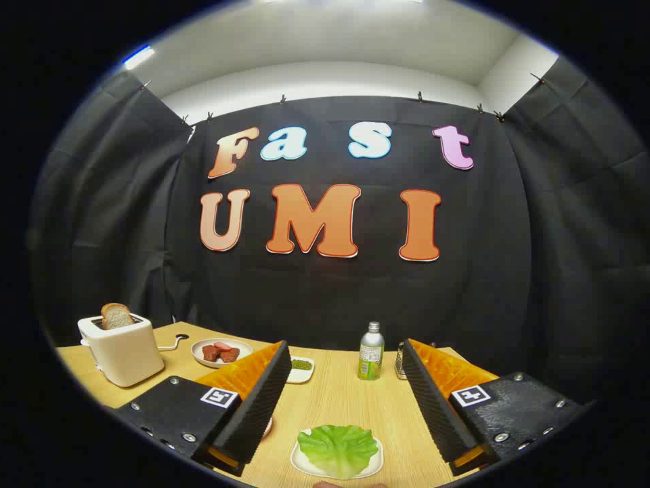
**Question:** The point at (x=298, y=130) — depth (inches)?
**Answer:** The depth is 37.3 inches.

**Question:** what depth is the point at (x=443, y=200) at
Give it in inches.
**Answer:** Depth: 30.6 inches.

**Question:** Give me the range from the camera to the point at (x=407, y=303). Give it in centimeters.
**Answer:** That's 75.8 centimeters.

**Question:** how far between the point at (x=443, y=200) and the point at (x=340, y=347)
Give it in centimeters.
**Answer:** Just about 78.3 centimeters.

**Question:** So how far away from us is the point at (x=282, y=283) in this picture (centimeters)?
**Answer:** Somewhere near 85.4 centimeters.

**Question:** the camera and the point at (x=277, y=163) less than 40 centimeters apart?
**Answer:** no

